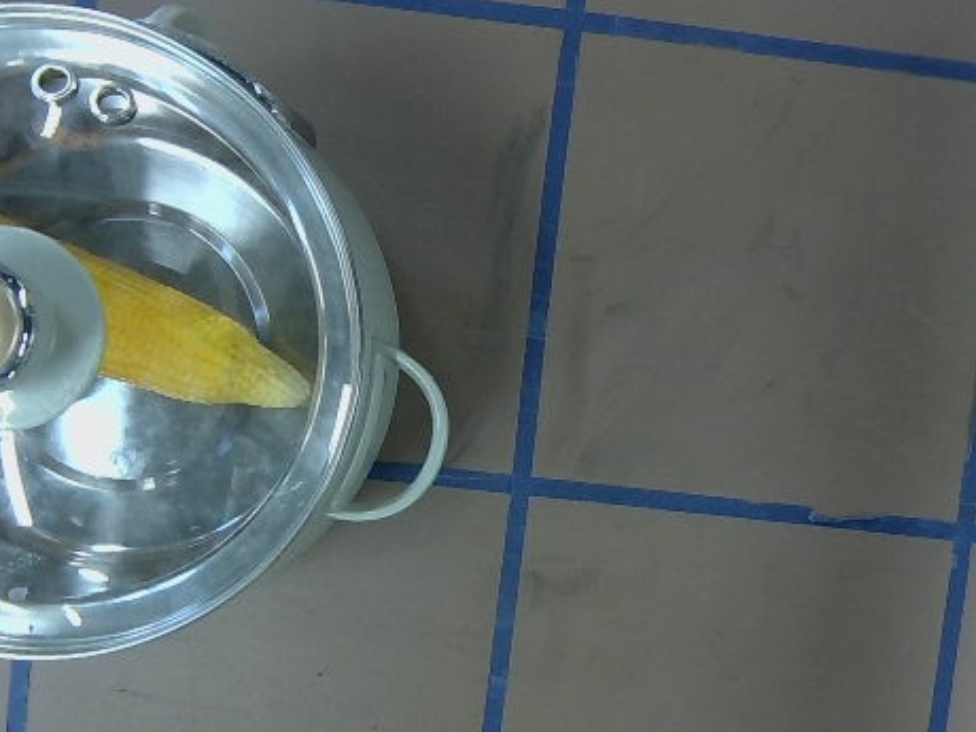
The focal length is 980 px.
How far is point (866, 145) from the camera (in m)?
0.509
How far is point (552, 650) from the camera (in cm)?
51.7
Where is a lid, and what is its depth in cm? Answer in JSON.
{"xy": [162, 486], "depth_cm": 42.8}
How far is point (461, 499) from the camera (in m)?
0.510
